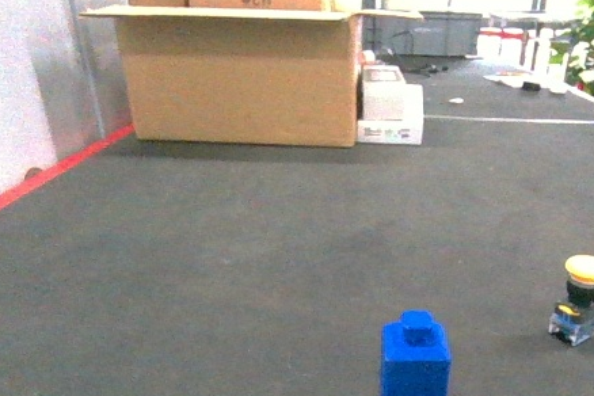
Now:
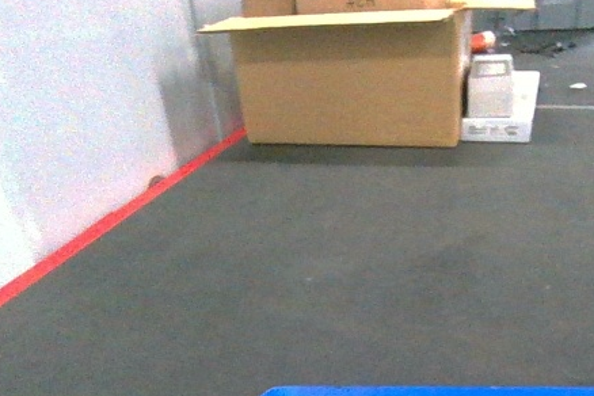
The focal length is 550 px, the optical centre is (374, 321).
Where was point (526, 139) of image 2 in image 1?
[418, 141]
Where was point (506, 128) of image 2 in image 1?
[399, 130]
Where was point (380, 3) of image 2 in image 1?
[276, 2]
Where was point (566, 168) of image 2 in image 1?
[457, 167]
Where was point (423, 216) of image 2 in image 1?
[332, 205]
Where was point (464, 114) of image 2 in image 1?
[359, 117]
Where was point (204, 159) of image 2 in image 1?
[86, 154]
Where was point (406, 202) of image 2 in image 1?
[312, 194]
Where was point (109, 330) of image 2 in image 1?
[2, 316]
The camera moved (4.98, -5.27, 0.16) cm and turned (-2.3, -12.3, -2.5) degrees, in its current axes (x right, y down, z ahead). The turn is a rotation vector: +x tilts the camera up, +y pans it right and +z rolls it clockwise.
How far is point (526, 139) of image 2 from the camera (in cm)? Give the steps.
In image 1: (418, 141)
Lens distortion: small
With the camera's turn undone = (418, 141) rotated by (2.3, 12.3, 2.5) degrees = (551, 113)
Parallax in y = 113 - 139 = -26 px
Pixels from centre = 113 - 321 = -208 px
Depth = (focal length * move down - pixels from centre * move ahead) / parallax = (550 * (-5.27) - (-208) * 0.16) / (-26) = (-2898.5 - (-33.28)) / (-26) = -2865.22 / (-26) = 110.2 cm
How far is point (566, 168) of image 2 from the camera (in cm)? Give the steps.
In image 1: (457, 167)
Lens distortion: small
With the camera's turn undone = (457, 167) rotated by (2.3, 12.3, 2.5) degrees = (594, 140)
Parallax in x = 594 - 566 = 28 px
Pixels from centre = 594 - 374 = 220 px
Depth = (focal length * move right - pixels from centre * move ahead) / parallax = (550 * 4.98 - 220 * 0.16) / 28 = (2739 - 35.2) / 28 = 2703.8 / 28 = 96.6 cm
